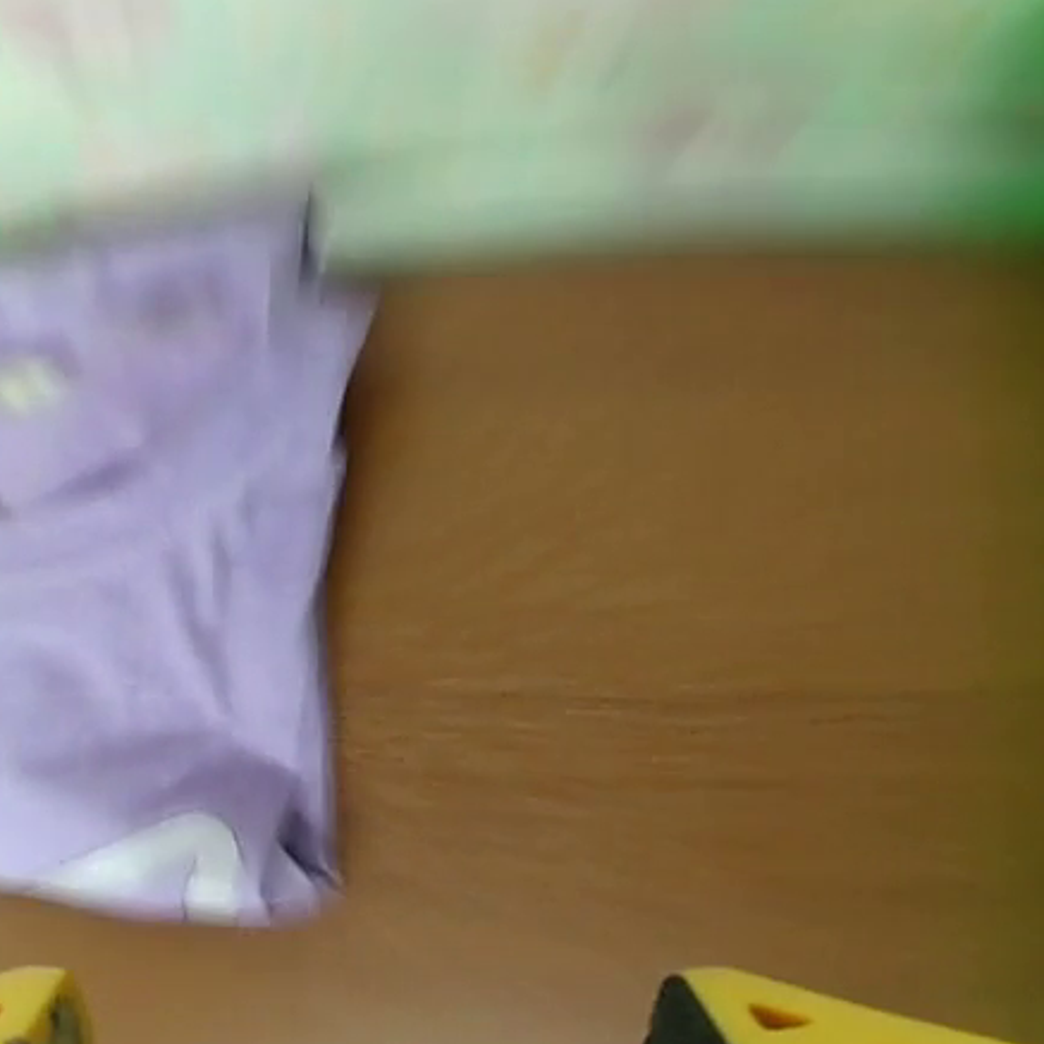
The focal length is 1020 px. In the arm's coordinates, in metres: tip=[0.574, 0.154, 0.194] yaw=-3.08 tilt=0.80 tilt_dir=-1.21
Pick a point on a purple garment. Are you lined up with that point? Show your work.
Purple garment: pixel (75, 452)
Spot straight below the gripper: (606, 853)
Offset right in the image: about -0.141 m
Offset up in the image: about 0.112 m
Image right, in the arm's axes = (cos(yaw), sin(yaw)) = (cos(-3.08), sin(-3.08)) = (-0.998, -0.062)
Image up, in the arm's axes = (-sin(yaw), cos(yaw)) = (0.062, -0.998)
Move = offset right * image right + offset up * image up = -0.141 * (-0.998, -0.062) + 0.112 * (0.062, -0.998) = (0.148, -0.103) m
New position = tip + move = (0.574, 0.154) + (0.148, -0.103) = (0.722, 0.051) m
Distance to move = sqrt(0.148^2 + (-0.103)^2) = 0.180 m
Lined up (within 0.02 m)? 0.180 >= 0.02, so no
